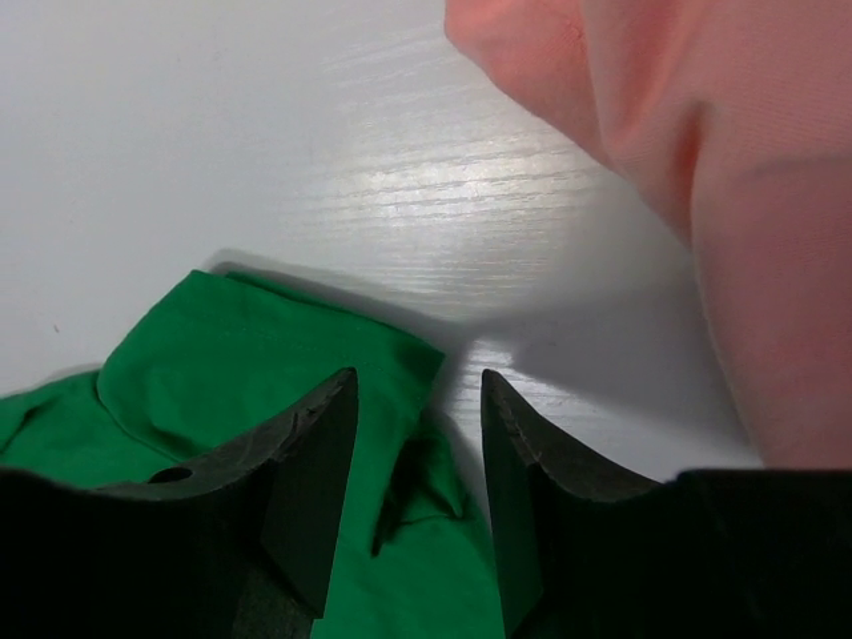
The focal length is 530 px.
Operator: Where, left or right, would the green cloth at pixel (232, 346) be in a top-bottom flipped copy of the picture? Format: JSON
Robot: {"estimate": "left"}
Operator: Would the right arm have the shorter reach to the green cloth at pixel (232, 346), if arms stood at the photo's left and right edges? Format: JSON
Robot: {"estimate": "no"}
